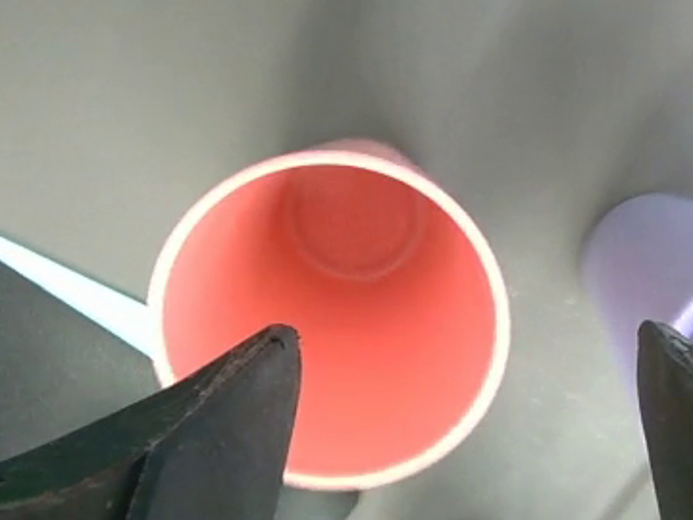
Please say whether the salmon-pink plastic cup located at (332,241) lies to the right of the robot's hand.
[a] Yes
[b] No
[b] No
0.19 metres forward along the gripper axis — would that still leave it short of the salmon-pink plastic cup located at (332,241)?
[a] Yes
[b] No
[b] No
